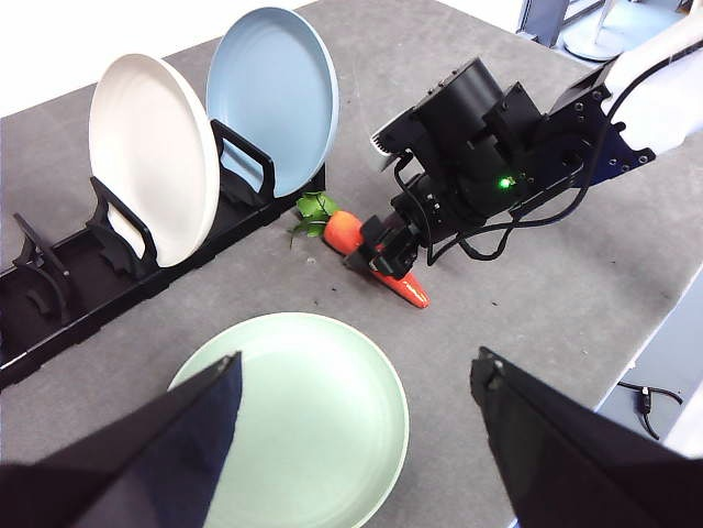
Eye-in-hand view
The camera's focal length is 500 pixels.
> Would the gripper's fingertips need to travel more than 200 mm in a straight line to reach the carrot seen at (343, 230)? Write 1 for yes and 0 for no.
1
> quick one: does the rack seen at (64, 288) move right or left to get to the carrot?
right
